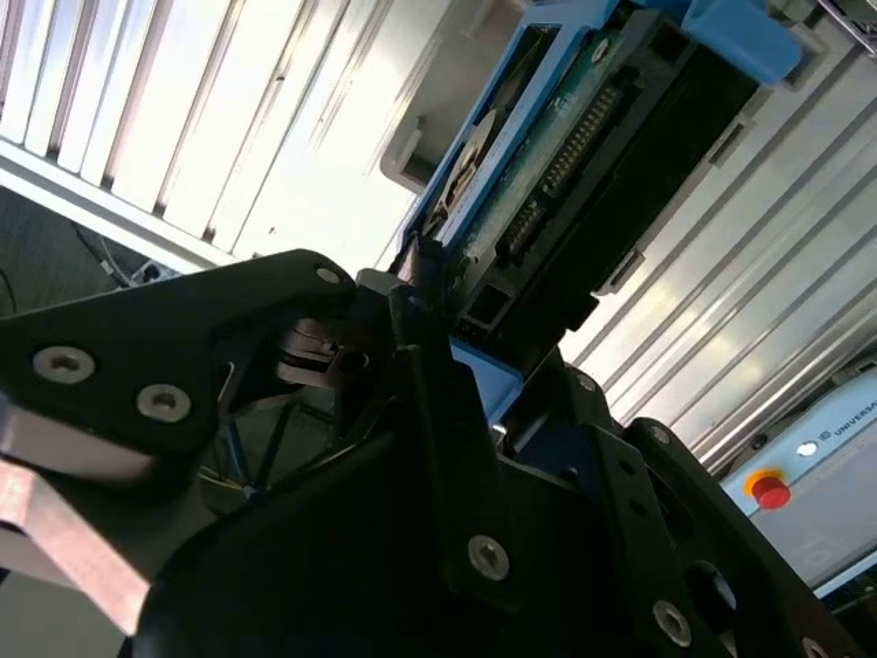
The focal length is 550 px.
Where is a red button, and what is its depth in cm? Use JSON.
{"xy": [772, 494], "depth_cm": 47.7}
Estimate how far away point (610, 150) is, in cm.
11.1
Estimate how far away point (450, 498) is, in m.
0.07
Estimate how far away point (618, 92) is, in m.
0.11
